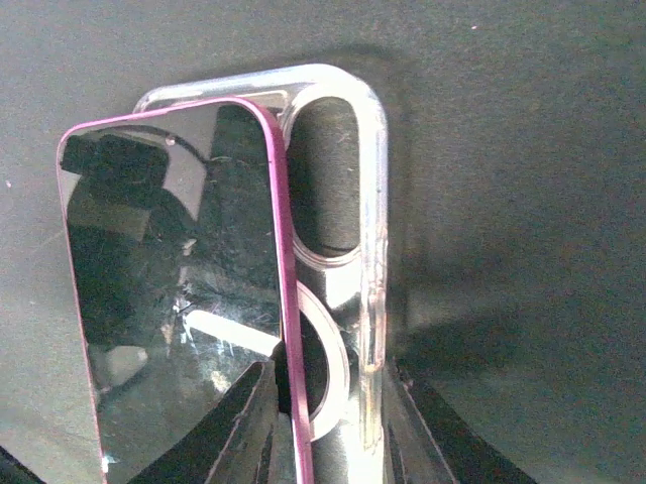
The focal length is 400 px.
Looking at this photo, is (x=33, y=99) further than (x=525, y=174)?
Yes

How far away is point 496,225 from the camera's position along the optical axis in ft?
0.278

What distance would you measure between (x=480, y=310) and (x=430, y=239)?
1.9cm

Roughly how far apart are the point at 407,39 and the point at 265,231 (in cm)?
5.3

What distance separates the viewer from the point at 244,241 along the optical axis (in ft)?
0.303

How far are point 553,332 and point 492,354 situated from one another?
0.045 ft

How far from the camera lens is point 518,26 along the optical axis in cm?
7.7

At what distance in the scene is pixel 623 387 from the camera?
7.9cm

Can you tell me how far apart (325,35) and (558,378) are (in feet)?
0.308

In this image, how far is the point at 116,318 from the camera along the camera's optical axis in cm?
11.4

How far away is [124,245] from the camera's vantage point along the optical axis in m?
0.109

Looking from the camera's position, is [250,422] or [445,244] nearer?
[250,422]

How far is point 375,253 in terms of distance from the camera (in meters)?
0.094

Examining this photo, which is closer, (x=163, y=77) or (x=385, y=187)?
(x=385, y=187)

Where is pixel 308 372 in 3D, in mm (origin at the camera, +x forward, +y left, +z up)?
(100, 3, -33)

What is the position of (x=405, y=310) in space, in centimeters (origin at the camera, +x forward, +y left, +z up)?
(9.6, -2.1, -1.6)

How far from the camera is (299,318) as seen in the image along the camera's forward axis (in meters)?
0.095

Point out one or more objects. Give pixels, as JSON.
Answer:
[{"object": "clear plastic phone case", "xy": [371, 182]}]
